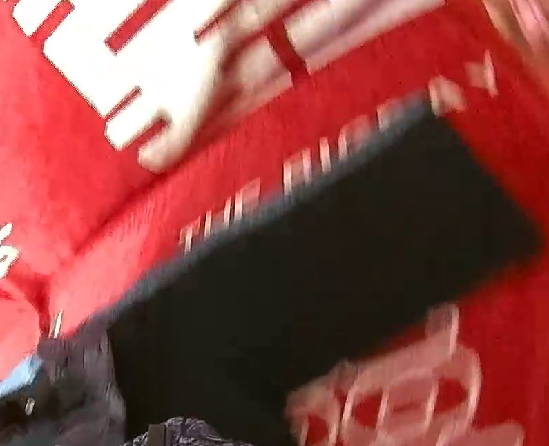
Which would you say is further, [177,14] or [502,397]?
[177,14]

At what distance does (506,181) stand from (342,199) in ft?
0.363

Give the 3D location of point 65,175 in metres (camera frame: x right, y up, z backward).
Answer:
(-0.206, 0.057, -0.395)

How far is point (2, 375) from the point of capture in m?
0.569

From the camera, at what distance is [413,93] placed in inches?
11.97

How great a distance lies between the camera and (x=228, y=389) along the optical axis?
10.54 inches

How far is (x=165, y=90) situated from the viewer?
1.162 ft

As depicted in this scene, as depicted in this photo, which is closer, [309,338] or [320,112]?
[309,338]

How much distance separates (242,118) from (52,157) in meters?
0.193

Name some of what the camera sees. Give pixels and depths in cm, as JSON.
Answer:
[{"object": "black leg", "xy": [320, 274], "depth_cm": 26.9}]

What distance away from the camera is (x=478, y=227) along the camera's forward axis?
0.736ft

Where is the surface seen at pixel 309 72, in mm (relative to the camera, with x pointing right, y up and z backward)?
(38, 145, -391)

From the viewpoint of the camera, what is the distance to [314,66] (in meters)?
0.387

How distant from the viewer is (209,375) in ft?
0.925

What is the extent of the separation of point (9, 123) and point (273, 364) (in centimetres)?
34.1

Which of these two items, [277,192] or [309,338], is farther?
[277,192]

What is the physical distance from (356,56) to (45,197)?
1.119ft

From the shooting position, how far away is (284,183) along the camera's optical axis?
1.103 feet
